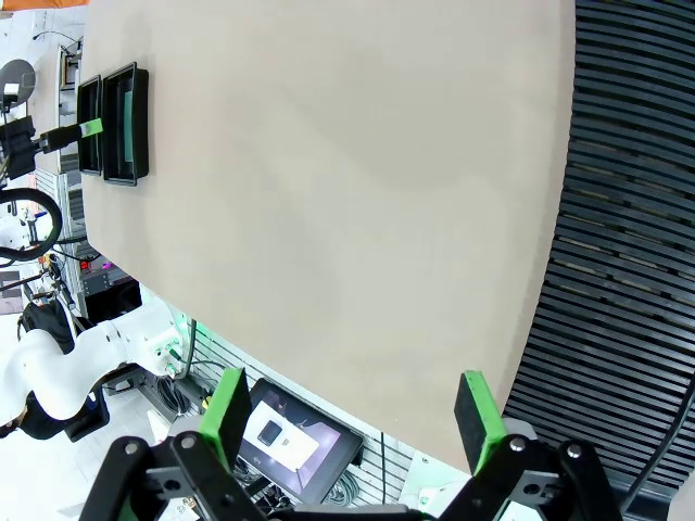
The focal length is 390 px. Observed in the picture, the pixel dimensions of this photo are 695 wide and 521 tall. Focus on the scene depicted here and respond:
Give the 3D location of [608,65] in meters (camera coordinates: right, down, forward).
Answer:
(0.157, -0.123, 0.171)

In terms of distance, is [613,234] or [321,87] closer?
[613,234]

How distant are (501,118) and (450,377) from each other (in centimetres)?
21.7

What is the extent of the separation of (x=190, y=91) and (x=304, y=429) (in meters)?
0.562

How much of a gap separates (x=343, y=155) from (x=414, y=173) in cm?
6.9

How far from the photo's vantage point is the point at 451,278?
0.300m

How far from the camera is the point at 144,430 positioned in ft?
9.219

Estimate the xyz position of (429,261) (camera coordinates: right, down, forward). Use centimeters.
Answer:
(6.6, -0.8, 30.7)

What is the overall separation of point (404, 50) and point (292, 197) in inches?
6.92

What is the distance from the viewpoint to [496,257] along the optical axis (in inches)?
10.75

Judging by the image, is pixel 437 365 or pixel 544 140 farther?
pixel 437 365

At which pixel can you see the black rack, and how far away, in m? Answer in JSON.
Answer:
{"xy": [641, 217], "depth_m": 0.186}

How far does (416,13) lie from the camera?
249 mm

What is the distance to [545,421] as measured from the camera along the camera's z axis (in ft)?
0.841

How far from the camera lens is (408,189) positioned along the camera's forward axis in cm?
30.0

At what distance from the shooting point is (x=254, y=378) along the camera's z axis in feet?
2.485

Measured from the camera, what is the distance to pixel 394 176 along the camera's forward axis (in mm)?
304

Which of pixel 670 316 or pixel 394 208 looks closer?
pixel 670 316
